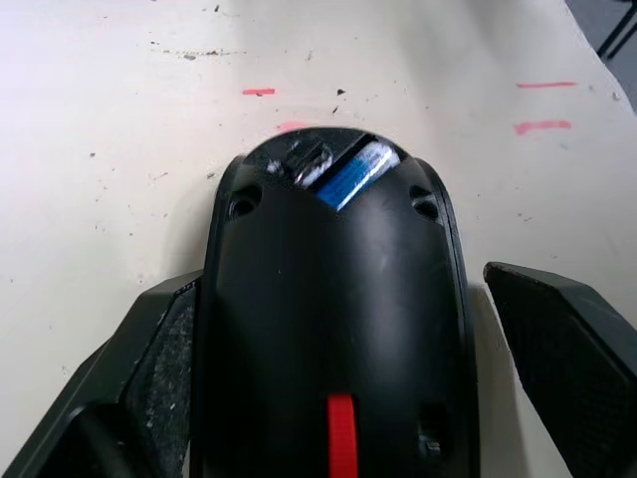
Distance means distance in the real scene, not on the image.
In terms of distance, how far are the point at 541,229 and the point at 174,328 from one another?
10.4 centimetres

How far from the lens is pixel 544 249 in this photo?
0.112 m

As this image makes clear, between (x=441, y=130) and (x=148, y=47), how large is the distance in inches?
4.51

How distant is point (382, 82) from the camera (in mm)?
145

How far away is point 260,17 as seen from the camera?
160 mm

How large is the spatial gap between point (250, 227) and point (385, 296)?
0.034 m

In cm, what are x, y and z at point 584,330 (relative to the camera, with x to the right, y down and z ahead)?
(4.4, 1.5, 6.4)

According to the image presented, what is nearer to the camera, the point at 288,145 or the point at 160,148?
the point at 288,145

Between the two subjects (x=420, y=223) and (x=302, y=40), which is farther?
(x=302, y=40)

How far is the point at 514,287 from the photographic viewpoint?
0.088 metres

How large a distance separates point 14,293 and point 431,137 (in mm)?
130

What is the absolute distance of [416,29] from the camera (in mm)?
161

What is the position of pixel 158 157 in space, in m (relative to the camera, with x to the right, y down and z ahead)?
(-0.050, -0.025, 0.122)

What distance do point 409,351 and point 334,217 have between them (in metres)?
0.034

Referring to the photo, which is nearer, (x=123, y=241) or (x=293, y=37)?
(x=123, y=241)

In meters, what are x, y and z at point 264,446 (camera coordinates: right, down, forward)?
(-0.010, 0.039, 0.073)

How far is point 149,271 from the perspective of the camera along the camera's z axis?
0.340 feet

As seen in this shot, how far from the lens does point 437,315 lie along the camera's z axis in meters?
0.084

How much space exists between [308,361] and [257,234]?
0.030 meters

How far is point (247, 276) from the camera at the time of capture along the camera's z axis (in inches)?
3.23

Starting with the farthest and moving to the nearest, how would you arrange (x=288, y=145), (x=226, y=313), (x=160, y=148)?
(x=160, y=148) → (x=288, y=145) → (x=226, y=313)

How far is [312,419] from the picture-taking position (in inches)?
2.87

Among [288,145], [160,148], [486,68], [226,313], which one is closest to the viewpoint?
[226,313]
